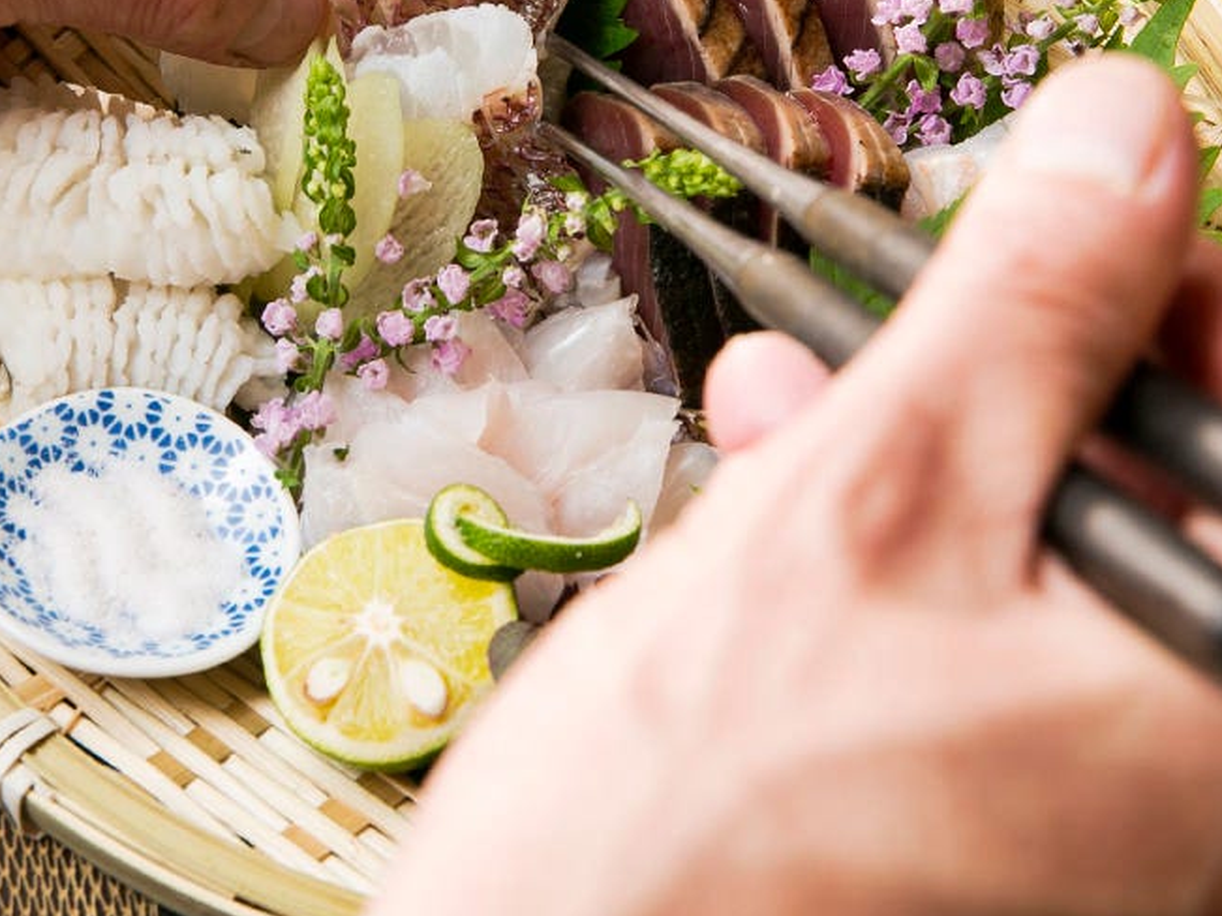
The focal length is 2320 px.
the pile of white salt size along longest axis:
1.9 inches
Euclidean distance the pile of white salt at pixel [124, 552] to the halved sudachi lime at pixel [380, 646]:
2.2 inches
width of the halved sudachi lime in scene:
1.9 inches
